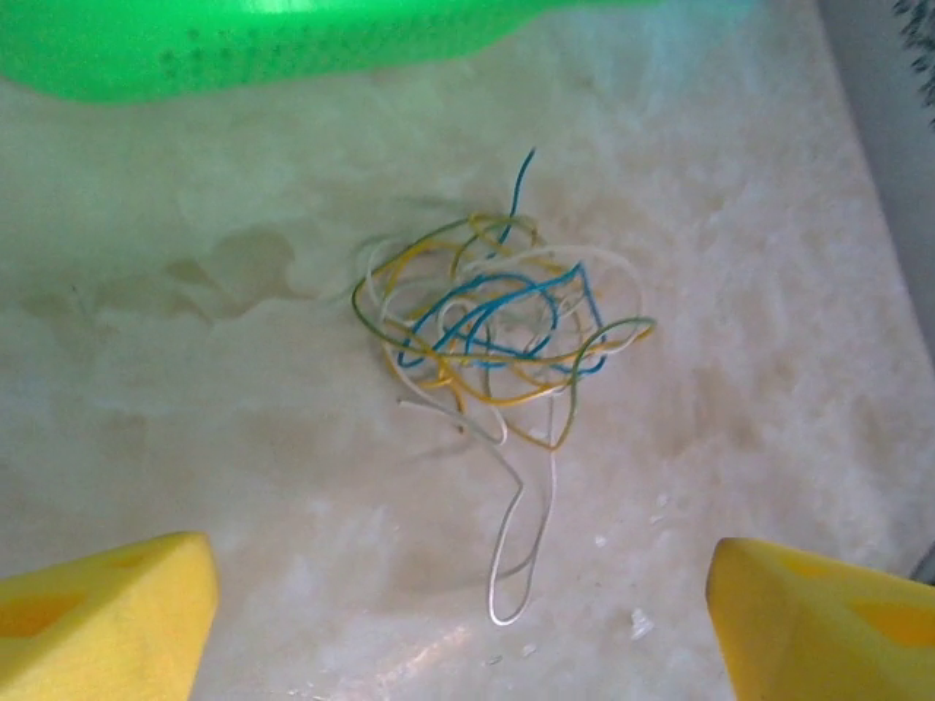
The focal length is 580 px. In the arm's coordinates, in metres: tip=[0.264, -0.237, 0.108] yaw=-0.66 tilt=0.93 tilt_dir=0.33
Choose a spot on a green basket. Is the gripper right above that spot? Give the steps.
Green basket: at (79, 50)
Where the gripper would land: (271, 543)
Error right in the image ≈ -0.067 m
Error up in the image ≈ 0.108 m
Image right, in the arm's axes = (cos(yaw), sin(yaw)) = (cos(-0.66), sin(-0.66)) = (0.790, -0.613)
Image up, in the arm's axes = (-sin(yaw), cos(yaw)) = (0.613, 0.790)
Move = error right * image right + error up * image up = -0.067 * (0.790, -0.613) + 0.108 * (0.613, 0.790) = (0.013, 0.126) m
Goal = tip + move = (0.264, -0.237) + (0.013, 0.126) = (0.277, -0.111) m
Length of the move = sqrt(0.013^2 + 0.126^2) = 0.127 m
Lined up (within 0.02 m)? 0.127 >= 0.02, so no
